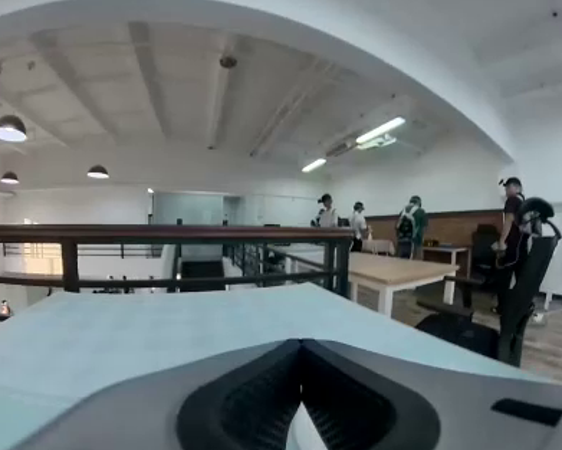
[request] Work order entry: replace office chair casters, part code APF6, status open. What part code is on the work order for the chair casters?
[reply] Part code APF6
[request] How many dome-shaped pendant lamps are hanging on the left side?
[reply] There are three dome-shaped pendant lamps on the left.
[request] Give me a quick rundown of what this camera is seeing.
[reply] It's a wide view of an indoor space with white walls and a white beamed ceiling, with a pale surface and the dark gripper in the foreground. A dark railing runs across the left and middle, and several people are standing around tables on the right. There's a black office chair near the right edge.
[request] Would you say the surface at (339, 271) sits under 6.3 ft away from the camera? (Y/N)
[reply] Y
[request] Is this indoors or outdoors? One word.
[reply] Indoors
